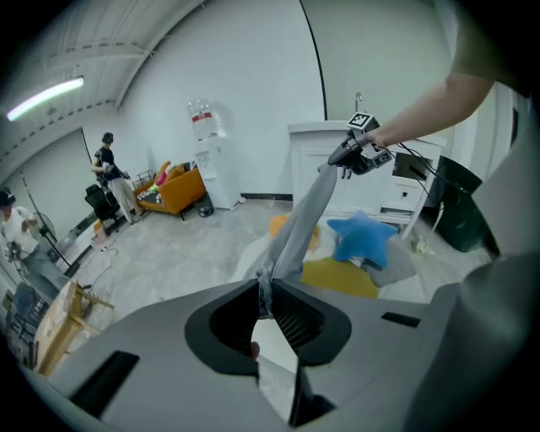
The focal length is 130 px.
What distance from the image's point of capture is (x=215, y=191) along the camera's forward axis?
144.1 centimetres

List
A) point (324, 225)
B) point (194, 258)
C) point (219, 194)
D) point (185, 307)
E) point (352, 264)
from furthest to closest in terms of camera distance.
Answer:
1. point (219, 194)
2. point (194, 258)
3. point (324, 225)
4. point (352, 264)
5. point (185, 307)

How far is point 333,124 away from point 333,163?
1.203 ft

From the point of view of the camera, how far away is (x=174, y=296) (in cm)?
68.2

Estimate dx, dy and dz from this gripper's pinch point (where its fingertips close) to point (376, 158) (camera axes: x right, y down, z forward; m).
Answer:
(0.272, -0.206, 0.139)

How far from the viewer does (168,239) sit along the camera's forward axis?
1235 millimetres

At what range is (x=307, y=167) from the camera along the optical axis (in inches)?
28.97

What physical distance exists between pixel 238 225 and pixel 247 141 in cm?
89.6

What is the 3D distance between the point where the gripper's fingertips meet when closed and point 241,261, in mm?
541

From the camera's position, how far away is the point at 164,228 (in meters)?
1.443

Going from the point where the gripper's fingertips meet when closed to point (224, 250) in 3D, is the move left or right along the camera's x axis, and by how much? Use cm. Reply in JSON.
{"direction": "left", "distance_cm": 36.1}

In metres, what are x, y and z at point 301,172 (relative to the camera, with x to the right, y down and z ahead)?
(0.217, -0.286, 0.768)

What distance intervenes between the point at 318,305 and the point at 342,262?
22.17 inches

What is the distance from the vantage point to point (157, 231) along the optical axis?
140.1 centimetres

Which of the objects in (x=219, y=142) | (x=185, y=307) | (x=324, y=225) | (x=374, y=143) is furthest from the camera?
(x=219, y=142)

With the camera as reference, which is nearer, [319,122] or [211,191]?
[319,122]

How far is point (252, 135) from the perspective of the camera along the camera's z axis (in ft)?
3.824

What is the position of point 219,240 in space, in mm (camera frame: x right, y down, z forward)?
(-440, 210, 1120)

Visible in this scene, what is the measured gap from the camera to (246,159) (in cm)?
135.5

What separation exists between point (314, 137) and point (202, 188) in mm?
1551

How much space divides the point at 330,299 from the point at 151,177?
11.621 ft

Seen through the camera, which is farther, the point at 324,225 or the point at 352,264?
the point at 324,225

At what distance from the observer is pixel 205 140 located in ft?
3.630

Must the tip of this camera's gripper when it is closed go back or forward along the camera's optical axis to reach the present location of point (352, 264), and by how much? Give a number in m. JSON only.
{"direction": "forward", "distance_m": 0.382}

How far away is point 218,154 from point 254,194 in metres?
0.643

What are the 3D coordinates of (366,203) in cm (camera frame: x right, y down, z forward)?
(66.8, -9.2, 72.8)

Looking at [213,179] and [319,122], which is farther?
[213,179]
